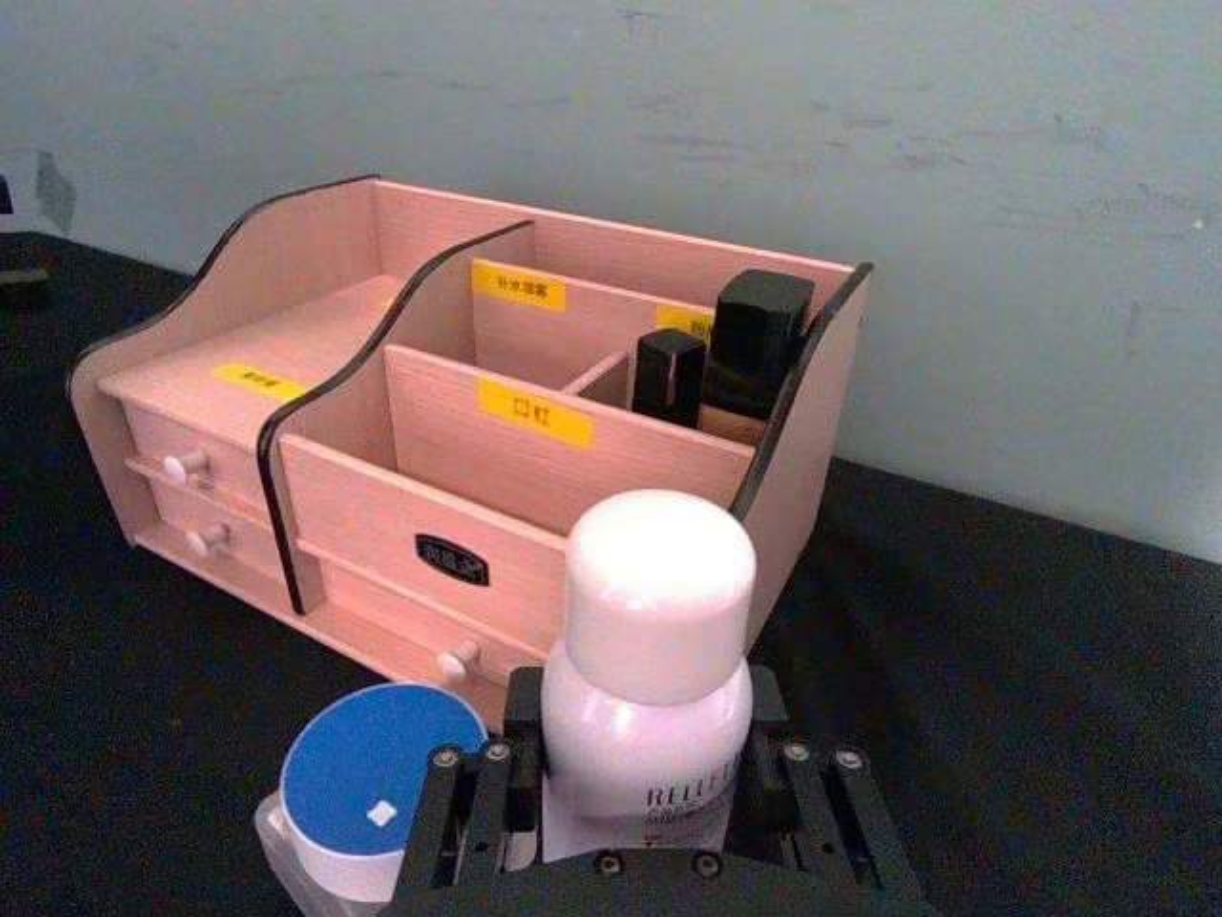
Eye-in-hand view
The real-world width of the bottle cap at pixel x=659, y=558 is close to 29 mm.
